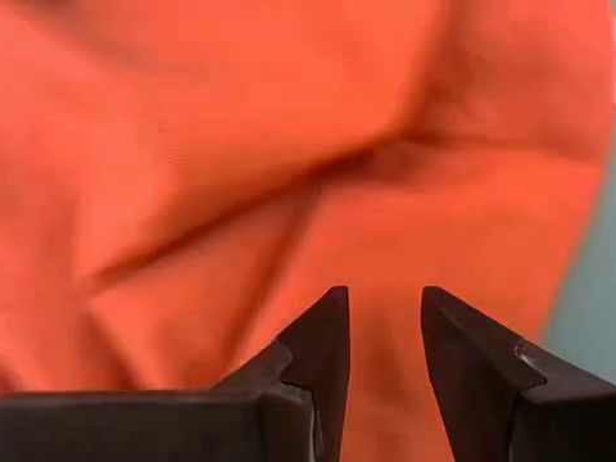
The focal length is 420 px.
> The spot at (x=571, y=293) is less than 7.5 in from camera, true? Yes or no?
Yes
> how far away is the spot at (x=339, y=336) from the camera in this shot
No need to be exact.
~3 in
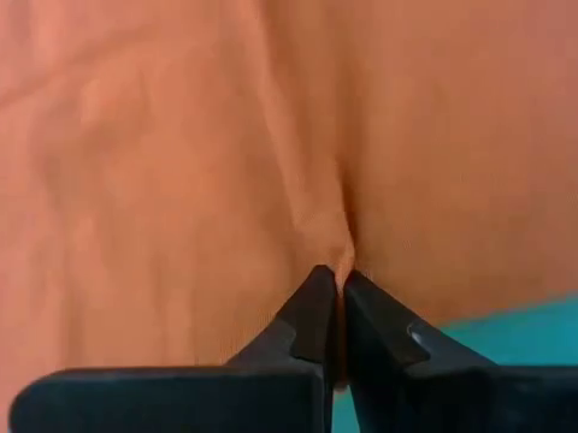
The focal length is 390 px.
> The spot at (x=292, y=129) is less than 2 in from camera, true? Yes or no?
No
> how far away is the spot at (x=463, y=313) from the camera in this shot
No need to be exact.
~4 in
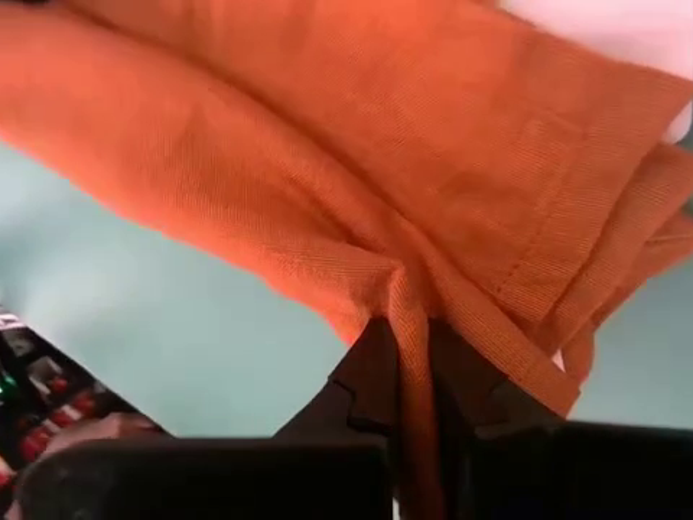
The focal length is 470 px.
> The spot at (x=140, y=77) is less than 10 in from camera, true? Yes or no?
Yes
> how far away is the spot at (x=559, y=155) from the camera in this shot
No need to be exact.
~5 in
